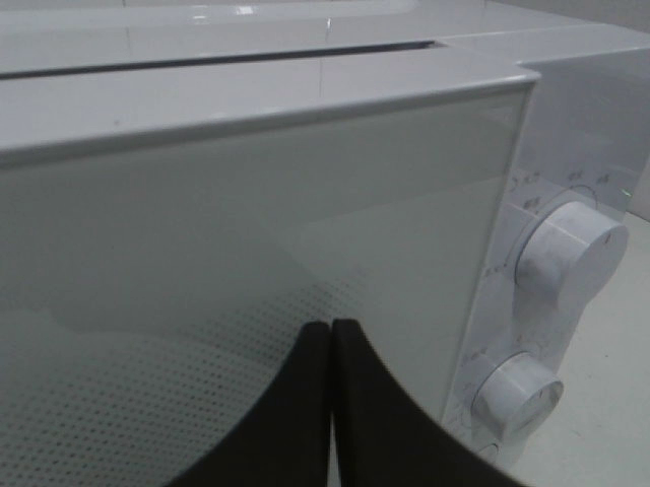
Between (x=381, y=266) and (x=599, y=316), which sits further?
(x=599, y=316)

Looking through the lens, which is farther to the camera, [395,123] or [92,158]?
[395,123]

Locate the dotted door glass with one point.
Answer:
[204, 285]

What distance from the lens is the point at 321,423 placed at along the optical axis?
80 millimetres

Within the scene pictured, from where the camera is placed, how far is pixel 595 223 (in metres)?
0.17

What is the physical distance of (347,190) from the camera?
109 mm

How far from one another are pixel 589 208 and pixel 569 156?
0.080 feet

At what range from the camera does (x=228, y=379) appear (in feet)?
0.38

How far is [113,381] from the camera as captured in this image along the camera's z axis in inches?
3.93

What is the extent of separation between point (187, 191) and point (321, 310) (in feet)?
0.16

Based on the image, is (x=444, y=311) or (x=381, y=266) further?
(x=444, y=311)

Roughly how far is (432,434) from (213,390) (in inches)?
2.33

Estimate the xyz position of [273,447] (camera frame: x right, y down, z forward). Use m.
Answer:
(-0.007, 0.031, 0.070)

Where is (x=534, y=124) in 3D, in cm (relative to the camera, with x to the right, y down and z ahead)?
(6.4, -2.9, 15.2)

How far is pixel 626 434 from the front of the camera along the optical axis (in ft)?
1.10

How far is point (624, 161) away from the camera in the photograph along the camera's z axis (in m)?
0.20

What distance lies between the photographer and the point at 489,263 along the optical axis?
173 mm

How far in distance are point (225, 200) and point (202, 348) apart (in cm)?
3.5
